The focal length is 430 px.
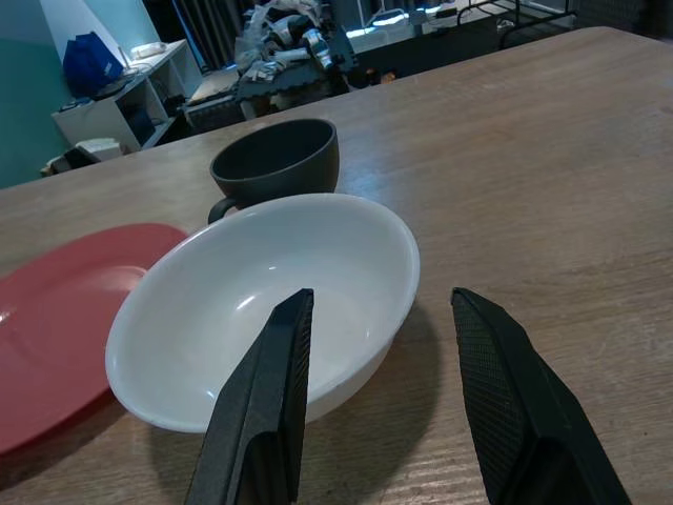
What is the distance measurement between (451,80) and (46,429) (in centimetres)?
59.1

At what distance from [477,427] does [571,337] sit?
0.166 meters

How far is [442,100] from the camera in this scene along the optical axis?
0.550 m

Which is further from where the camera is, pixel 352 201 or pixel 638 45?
pixel 638 45

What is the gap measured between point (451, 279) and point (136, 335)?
0.188 metres

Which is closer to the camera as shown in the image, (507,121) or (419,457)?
(419,457)

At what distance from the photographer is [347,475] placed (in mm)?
191

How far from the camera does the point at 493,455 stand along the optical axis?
0.077m

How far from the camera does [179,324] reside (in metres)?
0.248

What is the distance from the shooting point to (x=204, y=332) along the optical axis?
0.829 feet

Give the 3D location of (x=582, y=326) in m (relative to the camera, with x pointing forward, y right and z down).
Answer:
(0.226, 0.129, 0.041)

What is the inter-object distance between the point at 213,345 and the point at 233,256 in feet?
0.196

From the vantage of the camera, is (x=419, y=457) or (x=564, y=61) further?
(x=564, y=61)

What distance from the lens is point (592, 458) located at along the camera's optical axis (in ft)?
0.202

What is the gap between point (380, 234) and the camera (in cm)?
23.9

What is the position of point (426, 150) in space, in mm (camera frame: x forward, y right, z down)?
(443, 93, -101)

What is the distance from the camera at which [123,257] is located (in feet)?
1.267
